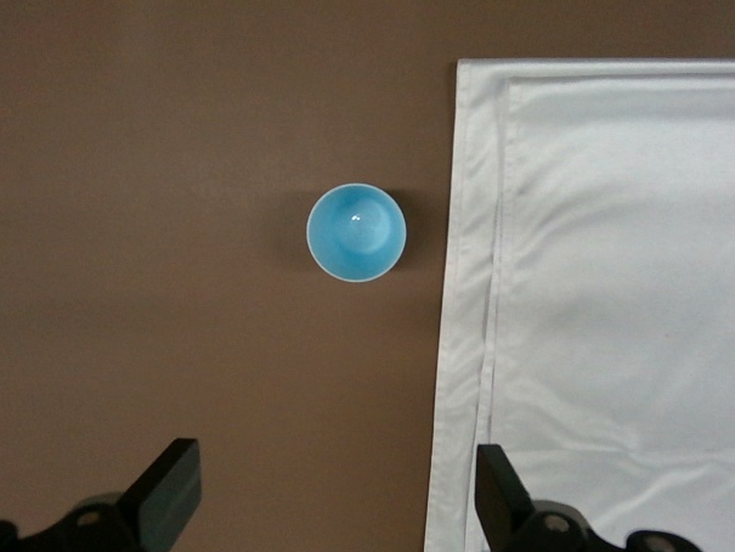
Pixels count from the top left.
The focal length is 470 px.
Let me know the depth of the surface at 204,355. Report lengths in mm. It's 474 mm away.
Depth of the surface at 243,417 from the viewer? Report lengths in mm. Maybe 483 mm.
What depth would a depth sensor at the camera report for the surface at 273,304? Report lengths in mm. The depth is 462 mm.
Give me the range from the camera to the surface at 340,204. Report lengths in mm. Looks like 421 mm.
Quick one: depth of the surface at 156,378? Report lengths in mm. The depth is 481 mm.
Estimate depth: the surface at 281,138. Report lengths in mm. It's about 435 mm away.
